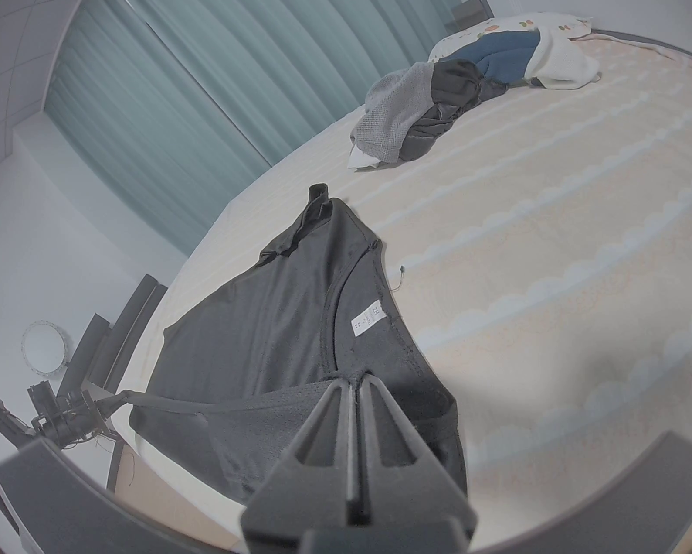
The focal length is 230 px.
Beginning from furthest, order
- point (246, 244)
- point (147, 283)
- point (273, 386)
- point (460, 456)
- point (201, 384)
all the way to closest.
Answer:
point (147, 283) → point (246, 244) → point (201, 384) → point (273, 386) → point (460, 456)

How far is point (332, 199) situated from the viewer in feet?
1.018

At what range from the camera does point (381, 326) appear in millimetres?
177

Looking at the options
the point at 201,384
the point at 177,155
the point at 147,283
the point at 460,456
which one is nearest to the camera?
the point at 460,456

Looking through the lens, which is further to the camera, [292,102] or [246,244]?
[292,102]

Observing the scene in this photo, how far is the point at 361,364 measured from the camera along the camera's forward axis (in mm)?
169

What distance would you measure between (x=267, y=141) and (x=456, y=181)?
1646 millimetres

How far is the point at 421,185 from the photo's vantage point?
26.1 cm

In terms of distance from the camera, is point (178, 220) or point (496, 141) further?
point (178, 220)

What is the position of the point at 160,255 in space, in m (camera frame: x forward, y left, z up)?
(2.055, 2.032, 0.202)

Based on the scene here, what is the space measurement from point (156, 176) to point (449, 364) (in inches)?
101.75

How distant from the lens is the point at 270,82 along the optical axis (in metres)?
1.131

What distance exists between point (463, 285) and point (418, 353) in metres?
0.061

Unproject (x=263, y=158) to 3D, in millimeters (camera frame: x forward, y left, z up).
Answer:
(1532, 634, 891)

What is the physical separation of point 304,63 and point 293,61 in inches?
3.11

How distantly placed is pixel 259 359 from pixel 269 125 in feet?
5.458

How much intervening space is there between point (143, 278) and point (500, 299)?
2.742m

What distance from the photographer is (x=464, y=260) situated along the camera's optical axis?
16.9cm

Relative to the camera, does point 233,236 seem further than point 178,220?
No

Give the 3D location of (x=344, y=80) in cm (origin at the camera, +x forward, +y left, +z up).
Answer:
(112.2, 1.2, 122.9)

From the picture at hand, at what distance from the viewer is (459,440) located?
99 millimetres

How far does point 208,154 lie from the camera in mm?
1507

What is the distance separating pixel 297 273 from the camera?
0.286 m
